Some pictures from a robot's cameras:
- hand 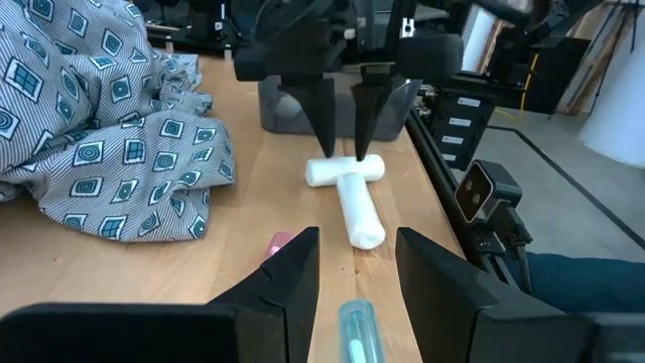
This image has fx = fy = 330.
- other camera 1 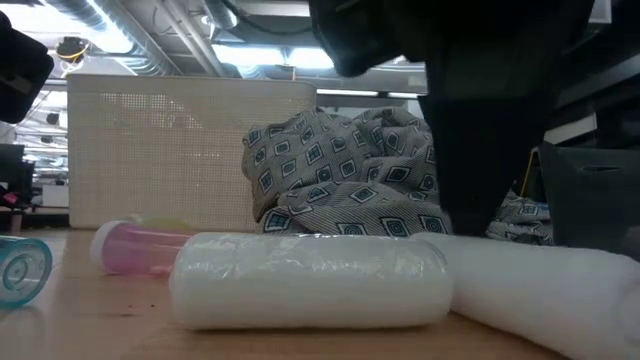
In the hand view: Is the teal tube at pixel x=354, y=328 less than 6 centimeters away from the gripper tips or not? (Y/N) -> N
